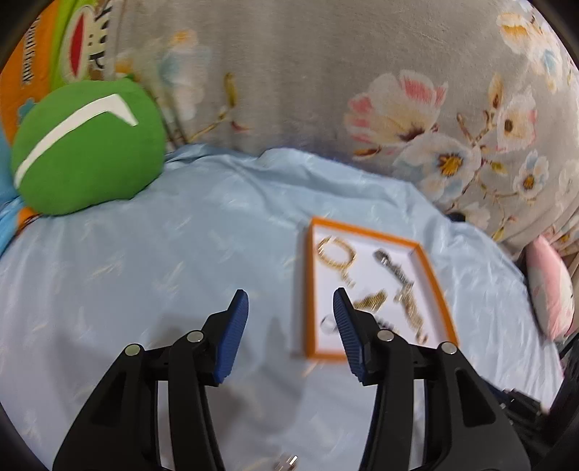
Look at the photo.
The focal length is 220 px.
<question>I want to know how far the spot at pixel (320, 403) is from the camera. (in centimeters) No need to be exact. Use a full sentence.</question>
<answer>The scene depth at the spot at pixel (320, 403) is 16 cm.</answer>
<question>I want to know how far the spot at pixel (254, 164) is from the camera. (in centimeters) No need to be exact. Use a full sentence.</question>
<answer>The spot at pixel (254, 164) has a depth from the camera of 40 cm.</answer>
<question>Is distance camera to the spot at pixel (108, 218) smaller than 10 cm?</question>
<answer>nope</answer>
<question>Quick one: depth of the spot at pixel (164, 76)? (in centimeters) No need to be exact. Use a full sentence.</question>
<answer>In camera coordinates, the spot at pixel (164, 76) has a depth of 30 cm.</answer>
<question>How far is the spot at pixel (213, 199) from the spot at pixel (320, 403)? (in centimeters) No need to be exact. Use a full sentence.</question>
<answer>The distance from the spot at pixel (213, 199) to the spot at pixel (320, 403) is 31 cm.</answer>
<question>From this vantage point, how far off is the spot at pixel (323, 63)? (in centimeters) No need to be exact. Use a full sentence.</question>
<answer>Relative to the camera, the spot at pixel (323, 63) sits at a depth of 29 cm.</answer>
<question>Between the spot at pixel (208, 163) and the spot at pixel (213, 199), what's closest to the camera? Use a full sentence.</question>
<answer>In this photo, of the spot at pixel (208, 163) and the spot at pixel (213, 199), the one closer to the camera is the spot at pixel (213, 199).</answer>
